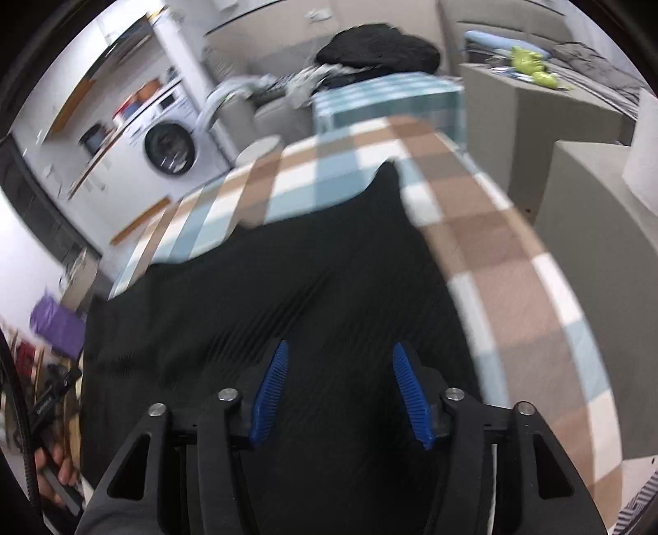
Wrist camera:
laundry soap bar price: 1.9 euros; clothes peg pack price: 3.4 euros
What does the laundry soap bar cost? 1.9 euros
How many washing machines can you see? There is one washing machine.
Work out how much farther the garment at 288,280 lies from the camera than the spot at pixel 433,280 does. (Unit: centimeters) Use a full sentence. Seen from the camera, the garment at 288,280 lies further off than the spot at pixel 433,280 by about 3.8 centimetres.
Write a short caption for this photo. A black garment lies on a checkered tablecloth in front of a two-fingered gripper.
Tell me which of the spot at pixel 195,210 and the spot at pixel 465,341 is more distant from the lens. Use a full sentence. Between the spot at pixel 195,210 and the spot at pixel 465,341, the more distant from the lens is the spot at pixel 195,210.
Can you tell if the spot at pixel 415,84 is more than 200 centimetres away from the camera? True or false? false
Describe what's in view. Your gripper's two blue-padded fingers are over a black cloth on a brown, blue and white checked table, with a white washing machine, grey furniture and another covered table piled with dark fabric in the background.
Distance of the spot at pixel 137,203 relative to the garment at 288,280, in centimeters? Use a full sentence. Taking depth into account, the garment at 288,280 and the spot at pixel 137,203 are 268.2 centimetres apart.
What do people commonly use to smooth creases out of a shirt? An iron
